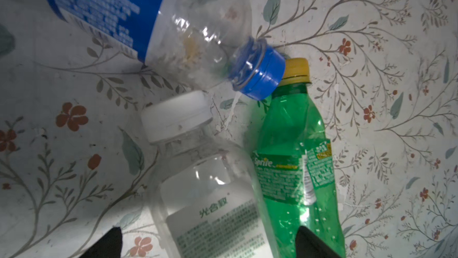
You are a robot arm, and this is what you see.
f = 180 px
If the blue cap at (258, 87) were slid to the green bottle, which way would it move in the image, down or up? -> down
is the green bottle on the right or left of the robot hand in this shot? -> right
To keep away from the blue cap at (258, 87), should the gripper head left or head right? -> left
